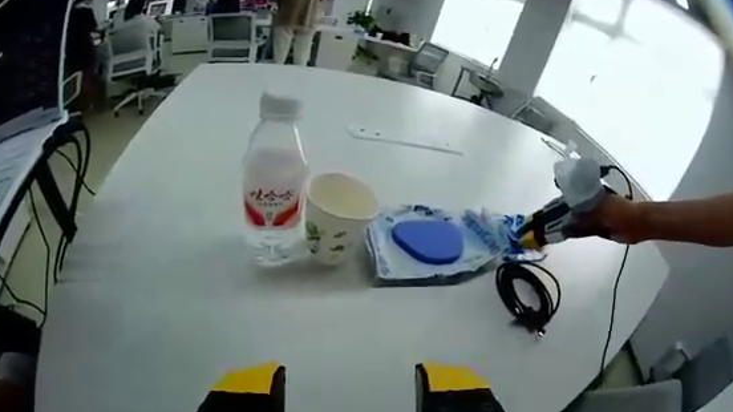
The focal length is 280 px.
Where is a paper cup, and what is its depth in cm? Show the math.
Pixel: (329, 196)
Endpoints: (341, 174), (341, 262)
Apparent size = 262 - 174 = 88 px
Real size ≈ 9.3 cm
Depth = focal length · real size / apparent size = 280 · 9.3 / 88 = 29.6 cm
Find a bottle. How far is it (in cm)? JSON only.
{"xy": [272, 162], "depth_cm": 19.9}
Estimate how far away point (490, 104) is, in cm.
250.1
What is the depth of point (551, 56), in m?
1.793
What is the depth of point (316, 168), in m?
0.429
